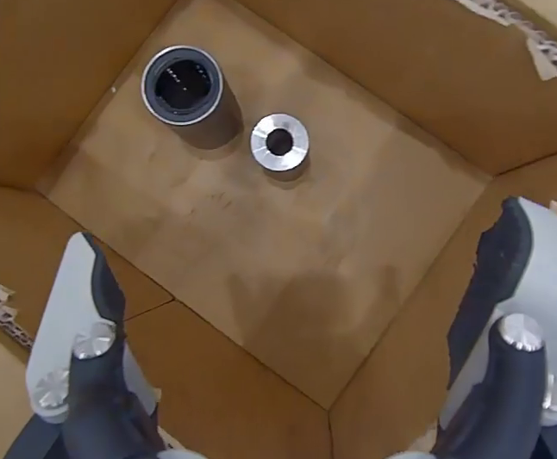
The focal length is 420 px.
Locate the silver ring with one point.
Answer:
(281, 142)

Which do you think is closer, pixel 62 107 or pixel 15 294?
pixel 15 294

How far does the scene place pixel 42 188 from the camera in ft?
1.089

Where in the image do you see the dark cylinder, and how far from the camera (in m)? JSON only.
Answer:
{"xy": [182, 85], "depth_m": 0.274}

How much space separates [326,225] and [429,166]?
91 mm

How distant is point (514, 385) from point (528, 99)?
17.2 centimetres

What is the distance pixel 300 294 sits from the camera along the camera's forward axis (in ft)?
1.019

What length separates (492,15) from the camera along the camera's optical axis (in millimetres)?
159

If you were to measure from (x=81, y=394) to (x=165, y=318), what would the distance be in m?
0.202

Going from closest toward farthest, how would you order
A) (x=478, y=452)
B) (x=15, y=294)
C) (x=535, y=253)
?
(x=478, y=452) < (x=535, y=253) < (x=15, y=294)

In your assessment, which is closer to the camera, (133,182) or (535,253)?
(535,253)

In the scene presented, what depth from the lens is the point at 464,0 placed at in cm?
16.1

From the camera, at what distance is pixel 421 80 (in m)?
0.245

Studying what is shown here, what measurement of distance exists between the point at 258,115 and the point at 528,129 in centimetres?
19.1

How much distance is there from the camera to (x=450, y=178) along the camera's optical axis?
0.988ft

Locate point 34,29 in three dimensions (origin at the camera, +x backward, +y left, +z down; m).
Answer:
(-0.240, 0.142, -0.115)

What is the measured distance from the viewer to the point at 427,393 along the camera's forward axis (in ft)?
0.610

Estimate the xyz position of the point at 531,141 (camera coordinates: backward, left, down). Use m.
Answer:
(-0.221, -0.145, -0.051)

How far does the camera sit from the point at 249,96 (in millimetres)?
321
